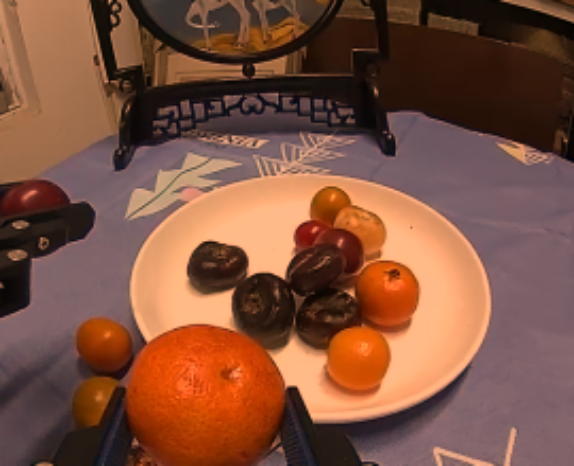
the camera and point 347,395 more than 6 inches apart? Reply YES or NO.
YES.
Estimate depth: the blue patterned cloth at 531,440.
7.4 inches.
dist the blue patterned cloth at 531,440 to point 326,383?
5.5 inches.
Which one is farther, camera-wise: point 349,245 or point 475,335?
Point 349,245.
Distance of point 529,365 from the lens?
9.2 inches.
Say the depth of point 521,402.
8.3 inches.
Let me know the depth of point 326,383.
8.7 inches.
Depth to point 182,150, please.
21.6 inches.
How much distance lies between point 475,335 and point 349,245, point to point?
4.1 inches.
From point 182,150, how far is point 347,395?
17.2 inches.
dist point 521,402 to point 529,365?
1.3 inches.
